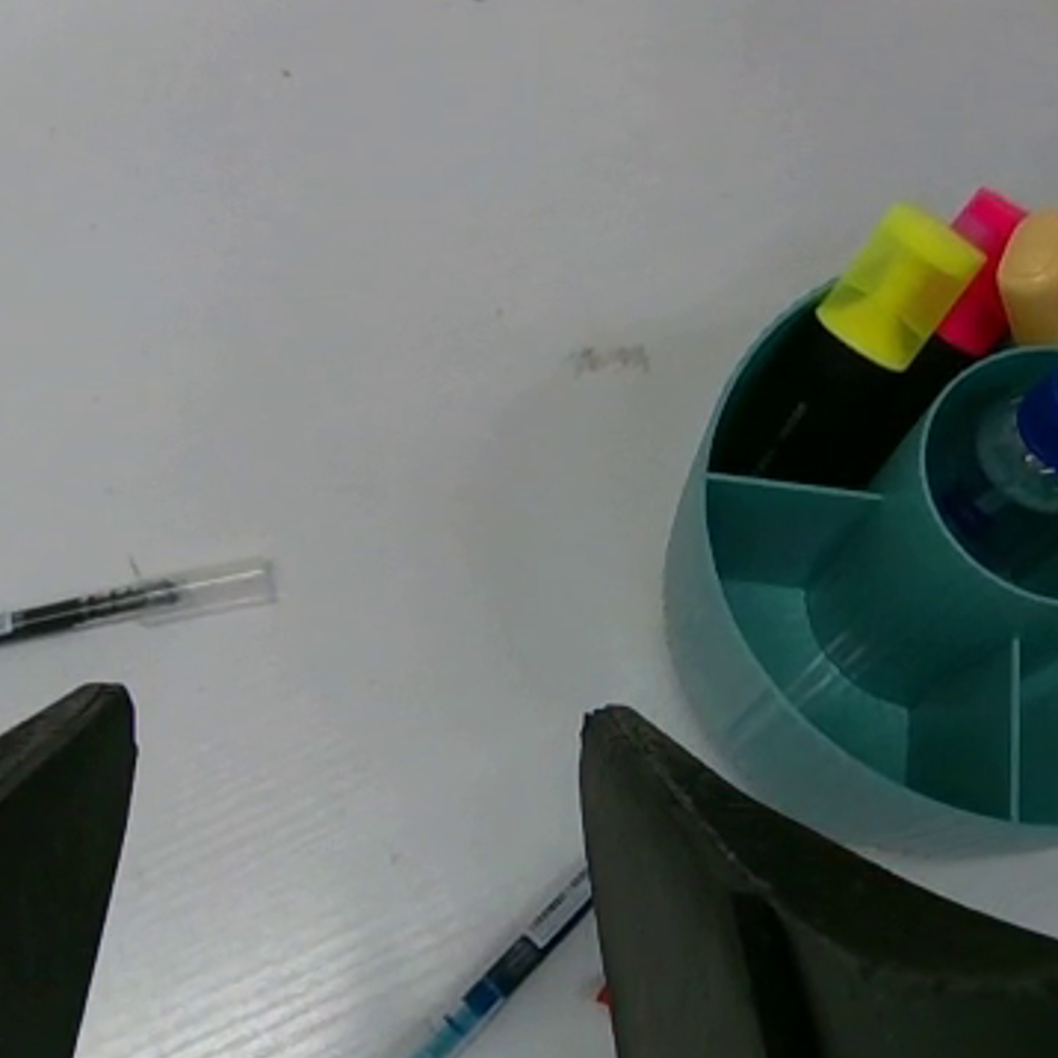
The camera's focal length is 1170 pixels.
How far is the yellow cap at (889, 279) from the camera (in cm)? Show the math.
Actual size ~ 2.5 cm
Opposite edges: (858, 256), (941, 318)
Apparent size = sqrt((941 - 858)**2 + (318 - 256)**2) = 104 px
Depth = focal length * actual size / apparent size = 1170 * 2.5 / 104 = 28.1 cm
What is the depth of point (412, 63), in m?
0.44
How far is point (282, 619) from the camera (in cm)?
37.5
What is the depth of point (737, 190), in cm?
41.5
